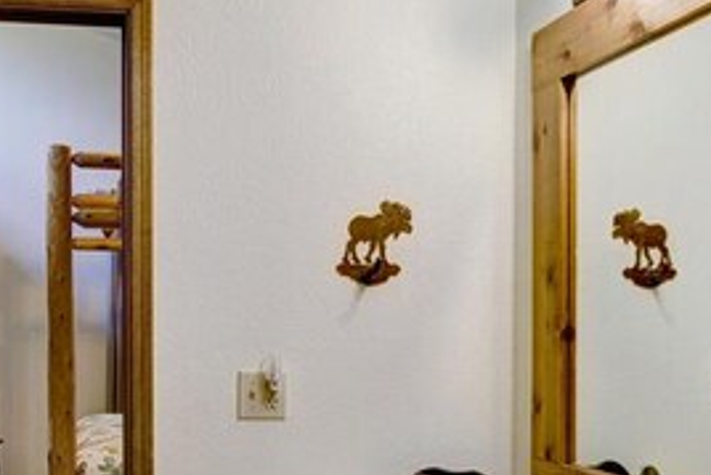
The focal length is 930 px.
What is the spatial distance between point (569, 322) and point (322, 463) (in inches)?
25.7

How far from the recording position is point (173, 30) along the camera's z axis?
84.9 inches

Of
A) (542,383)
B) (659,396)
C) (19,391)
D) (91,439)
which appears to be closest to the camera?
(659,396)

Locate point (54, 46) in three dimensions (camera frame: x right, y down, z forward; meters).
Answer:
(-1.84, -1.15, 5.74)

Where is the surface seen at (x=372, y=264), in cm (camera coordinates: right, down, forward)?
(4, 7, 221)

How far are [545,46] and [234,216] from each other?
0.80m

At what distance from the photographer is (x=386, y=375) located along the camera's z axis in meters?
2.22

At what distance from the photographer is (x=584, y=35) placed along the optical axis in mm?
2044

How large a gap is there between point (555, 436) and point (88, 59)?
179 inches

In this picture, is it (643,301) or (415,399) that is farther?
(415,399)

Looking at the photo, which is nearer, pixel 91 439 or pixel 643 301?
pixel 643 301

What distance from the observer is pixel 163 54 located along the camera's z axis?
7.04 ft

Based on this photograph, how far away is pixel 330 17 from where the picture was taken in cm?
224

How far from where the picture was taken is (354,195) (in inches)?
87.6

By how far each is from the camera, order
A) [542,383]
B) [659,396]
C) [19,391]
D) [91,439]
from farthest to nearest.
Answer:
[19,391] → [91,439] → [542,383] → [659,396]

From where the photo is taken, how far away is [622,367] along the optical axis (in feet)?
6.34

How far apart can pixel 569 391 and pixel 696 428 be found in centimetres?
41

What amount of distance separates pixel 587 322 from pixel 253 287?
752mm

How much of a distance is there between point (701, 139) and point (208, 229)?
1.05 meters

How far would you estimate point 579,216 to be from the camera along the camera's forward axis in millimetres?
2074

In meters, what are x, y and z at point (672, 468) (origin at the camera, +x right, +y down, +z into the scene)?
(0.59, 0.43, 1.72)

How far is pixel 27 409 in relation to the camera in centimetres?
547

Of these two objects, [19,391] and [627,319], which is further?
[19,391]
